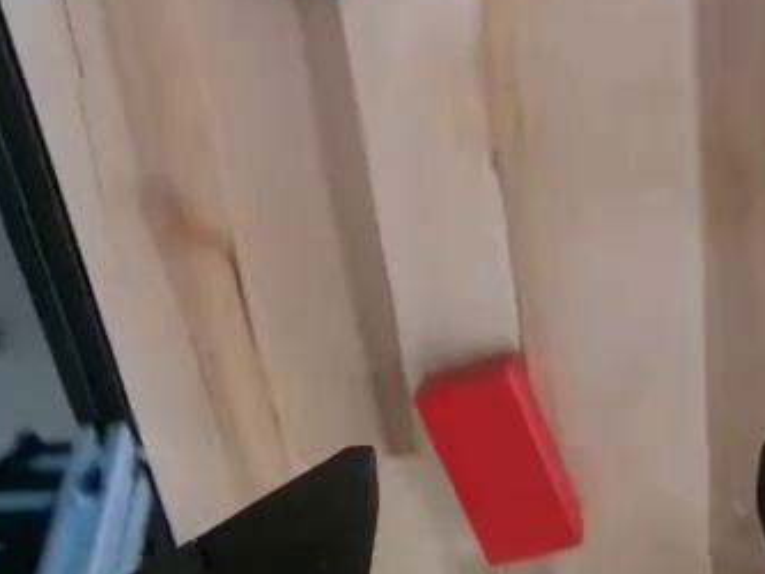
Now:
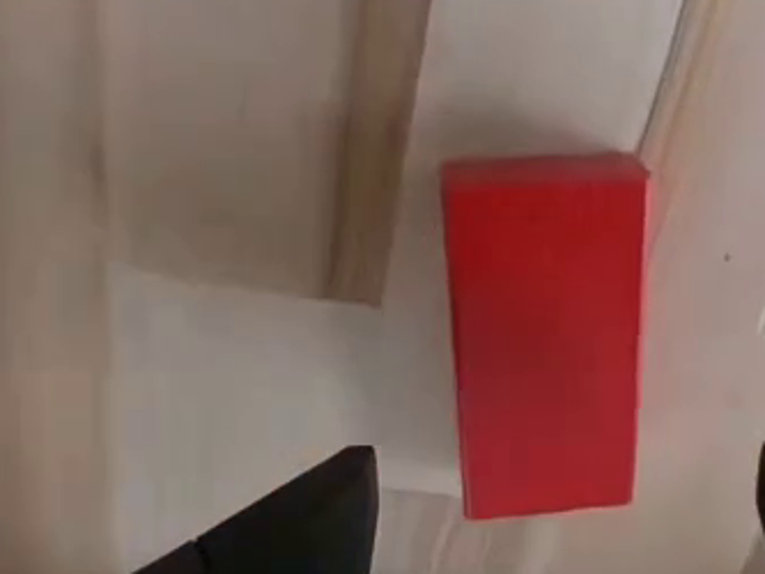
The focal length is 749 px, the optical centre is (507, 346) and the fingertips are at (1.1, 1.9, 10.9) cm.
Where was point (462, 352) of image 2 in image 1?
[450, 473]
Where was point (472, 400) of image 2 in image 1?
[465, 497]
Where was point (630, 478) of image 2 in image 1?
[574, 529]
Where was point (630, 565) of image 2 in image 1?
out of view
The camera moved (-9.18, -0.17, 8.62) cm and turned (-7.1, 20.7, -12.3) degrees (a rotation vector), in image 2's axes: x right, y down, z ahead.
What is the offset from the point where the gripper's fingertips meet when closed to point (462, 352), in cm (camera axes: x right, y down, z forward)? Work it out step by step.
Same point in image 1: (450, 473)
Lens distortion: small
Without the rotation = (450, 473) rotated by (7.1, -20.7, 12.3) degrees = (142, 340)
Disparity in x = 142 − 462 = -320 px
Pixels from centre = 142 − 507 = -365 px
Depth = (focal length × move right − pixels from centre × move ahead) / disparity = (749 × (-9.18) − (-365) × 8.62) / (-320) = (-6875.82 − (-3146.3)) / (-320) = -3729.52 / (-320) = 11.7 cm
Right of the camera = (x − centre x) × depth / focal length = (462 − 507) × 11.7 / 749 = -0.7 cm
Down from the camera = (y − centre y) × depth / focal length = (352 − 346) × 11.7 / 749 = 0.1 cm
Offset = (right, down, depth) − fingertips = (-0.7, 0.1, 11.7) − (1.1, 1.9, 10.9) = (-1.8, -1.8, 0.8) cm
Is that point where the fingertips would close? maybe
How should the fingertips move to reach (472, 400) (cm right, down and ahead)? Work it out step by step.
Same point in image 1: (465, 497)
Lens distortion: small
Without the rotation = (465, 497) rotated by (7.1, -20.7, 12.3) degrees = (155, 368)
Disparity in x = 155 − 472 = -317 px
Pixels from centre = 155 − 507 = -352 px
Depth = (focal length × move right − pixels from centre × move ahead) / disparity = (749 × (-9.18) − (-352) × 8.62) / (-317) = (-6875.82 − (-3034.24)) / (-317) = -3841.58 / (-317) = 12.1 cm
Right of the camera = (x − centre x) × depth / focal length = (472 − 507) × 12.1 / 749 = -0.6 cm
Down from the camera = (y − centre y) × depth / focal length = (400 − 346) × 12.1 / 749 = 0.9 cm
Offset = (right, down, depth) − fingertips = (-0.6, 0.9, 12.1) − (1.1, 1.9, 10.9) = (-1.7, -1.0, 1.2) cm
Is that point where the fingertips would close? maybe
